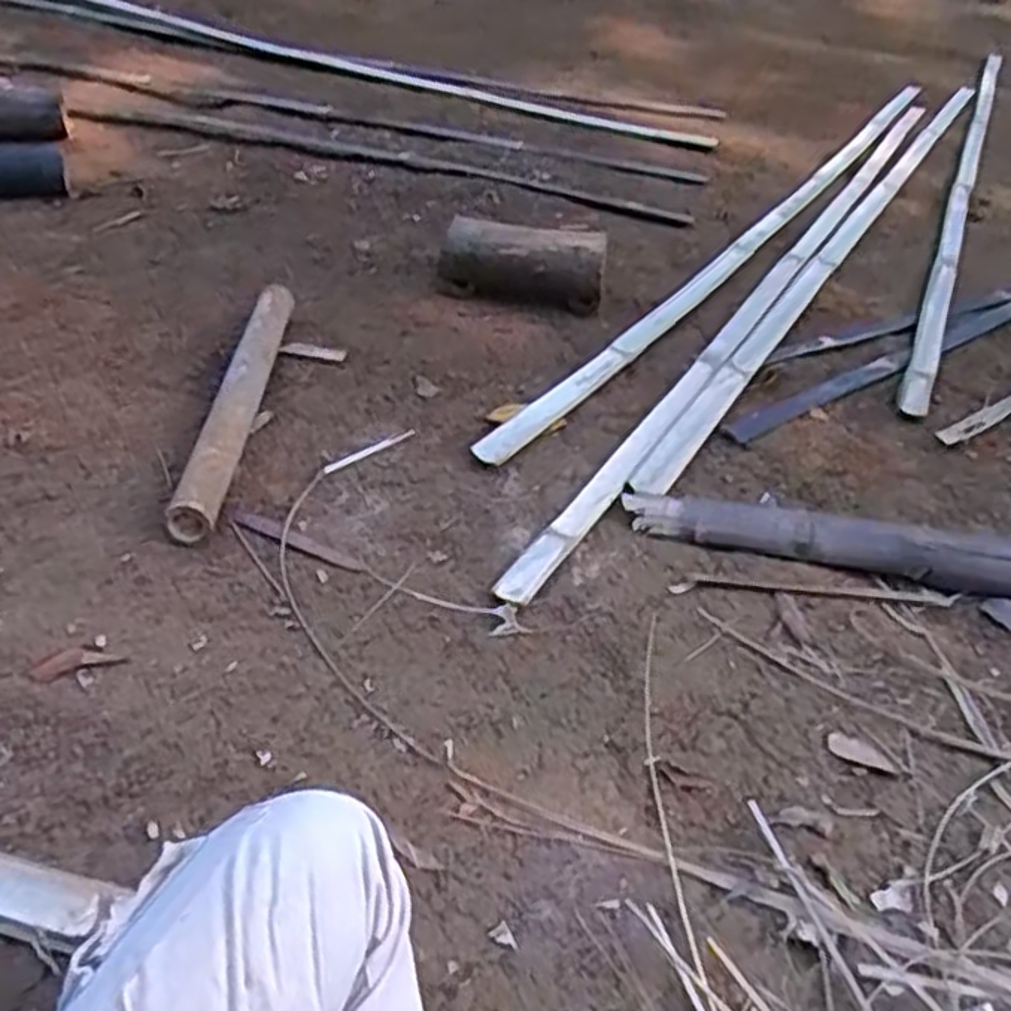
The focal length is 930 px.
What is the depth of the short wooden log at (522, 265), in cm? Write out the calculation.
Endpoints: (438, 254), (604, 274)
Actual size ≈ 30.7 cm
Size in the image = √((604 - 438)² + (274 - 254)²) = 167 px
Distance = focal length · actual size / size in the image = 930 · 30.7 / 167 = 171.0 cm
